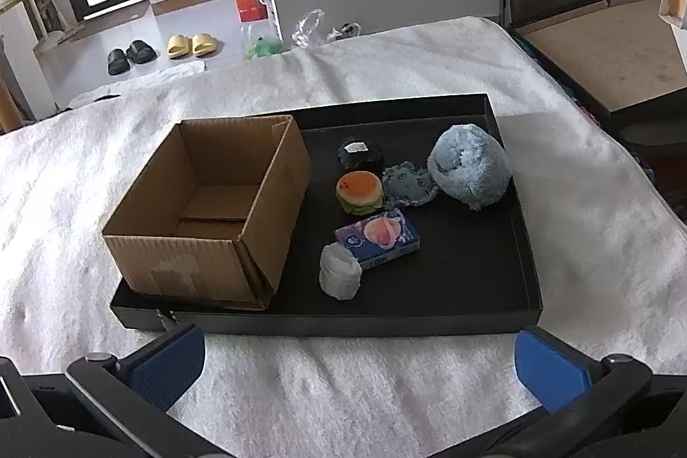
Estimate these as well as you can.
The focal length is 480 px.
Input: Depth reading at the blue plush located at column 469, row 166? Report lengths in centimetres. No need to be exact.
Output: 49 cm.
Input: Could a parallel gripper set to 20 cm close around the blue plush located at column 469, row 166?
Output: Yes.
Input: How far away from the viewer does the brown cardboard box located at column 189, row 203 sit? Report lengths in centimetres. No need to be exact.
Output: 56 cm.
